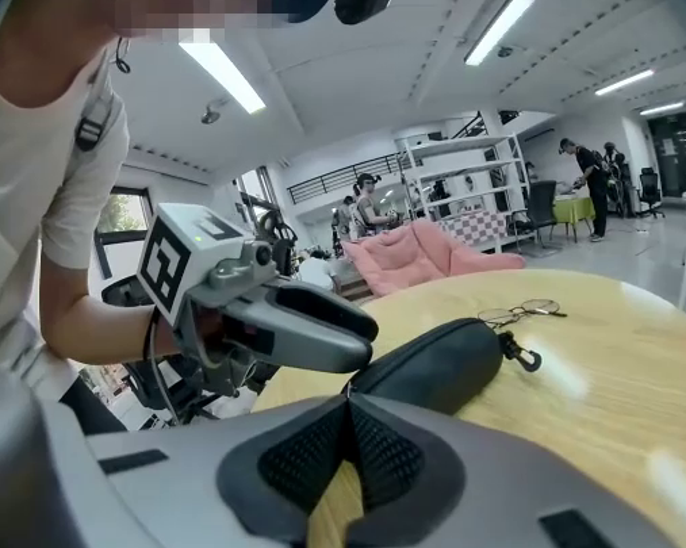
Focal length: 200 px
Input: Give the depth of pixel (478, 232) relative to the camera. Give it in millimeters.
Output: About 1873 millimetres.
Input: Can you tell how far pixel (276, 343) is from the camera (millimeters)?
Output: About 128 millimetres.
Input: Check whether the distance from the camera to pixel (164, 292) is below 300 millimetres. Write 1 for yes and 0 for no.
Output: 1
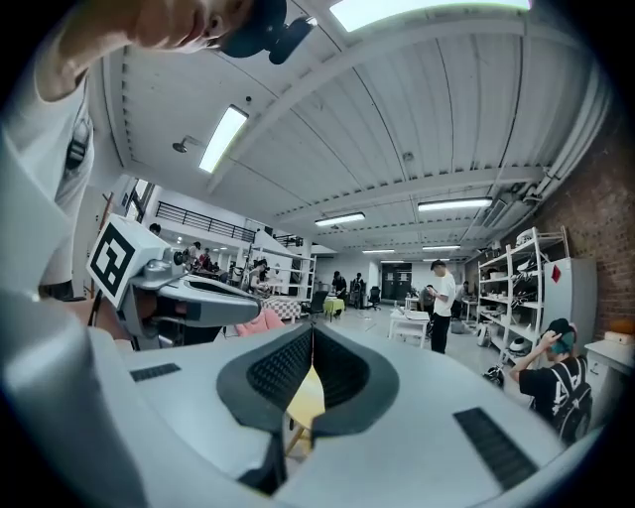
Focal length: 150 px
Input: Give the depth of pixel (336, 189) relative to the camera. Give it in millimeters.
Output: About 2654 millimetres.
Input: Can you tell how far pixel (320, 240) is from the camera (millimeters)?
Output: About 5229 millimetres.
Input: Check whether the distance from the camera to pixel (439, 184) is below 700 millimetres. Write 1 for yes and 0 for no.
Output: 0
